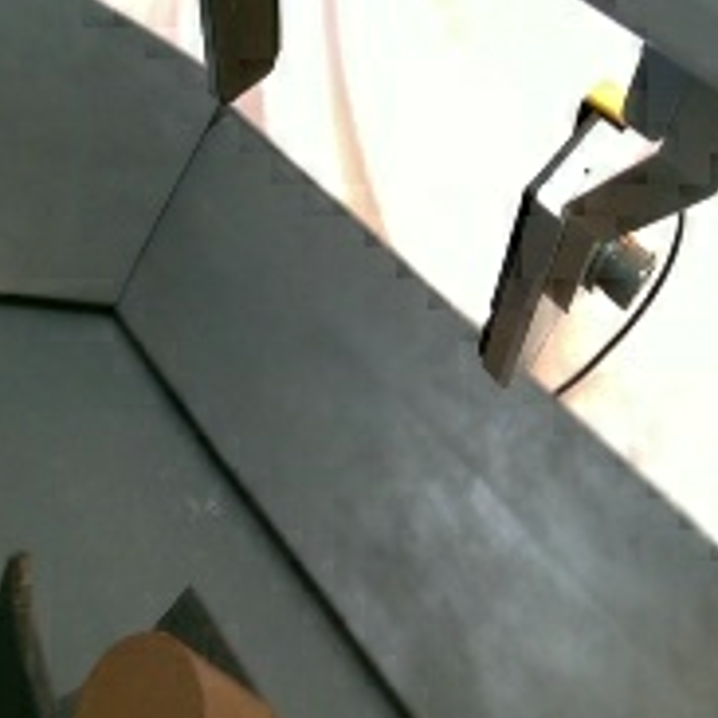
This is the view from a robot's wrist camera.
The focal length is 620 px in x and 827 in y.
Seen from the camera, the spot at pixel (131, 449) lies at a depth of 40 cm.
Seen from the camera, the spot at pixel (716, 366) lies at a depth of 49 cm.
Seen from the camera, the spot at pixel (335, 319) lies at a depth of 50 cm.
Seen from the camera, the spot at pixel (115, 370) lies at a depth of 46 cm.
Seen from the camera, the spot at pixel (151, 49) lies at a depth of 56 cm.
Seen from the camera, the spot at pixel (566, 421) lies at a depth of 46 cm.
